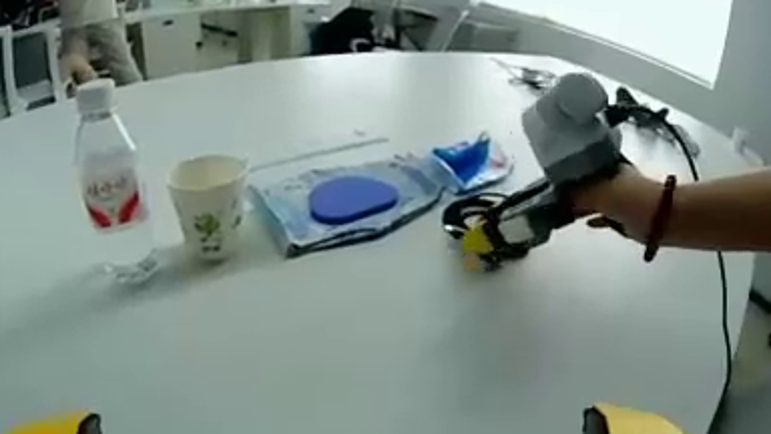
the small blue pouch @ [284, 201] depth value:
45.3 cm
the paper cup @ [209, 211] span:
9.4 cm
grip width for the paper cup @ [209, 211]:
5.7 cm
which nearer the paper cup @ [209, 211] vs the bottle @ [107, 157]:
the bottle
